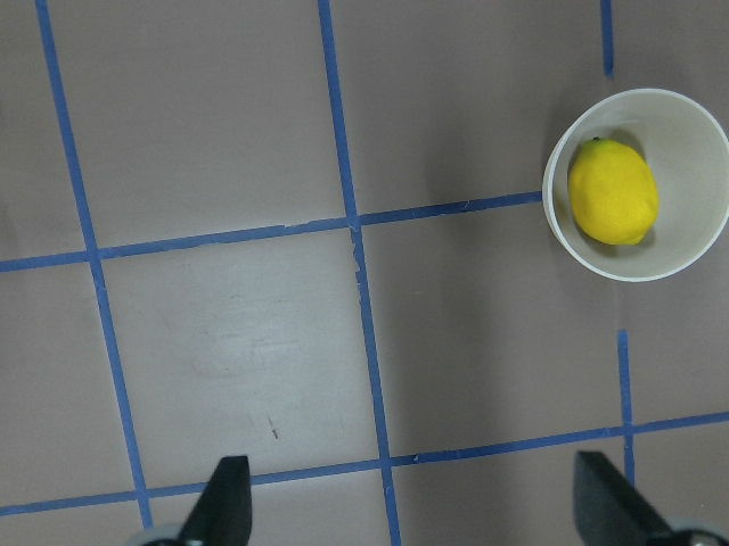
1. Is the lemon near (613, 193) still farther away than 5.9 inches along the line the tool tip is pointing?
yep
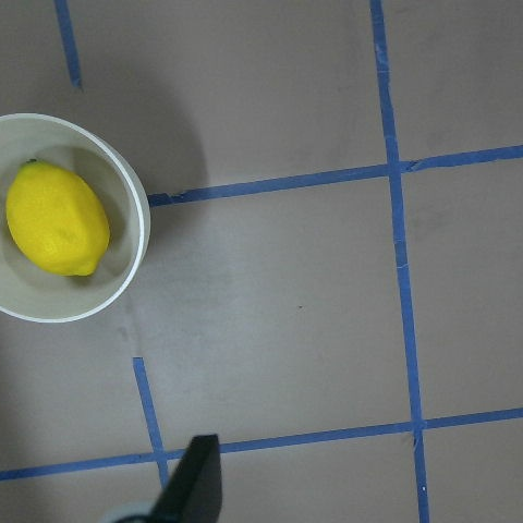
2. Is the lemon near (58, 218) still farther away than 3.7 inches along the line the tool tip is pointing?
yep
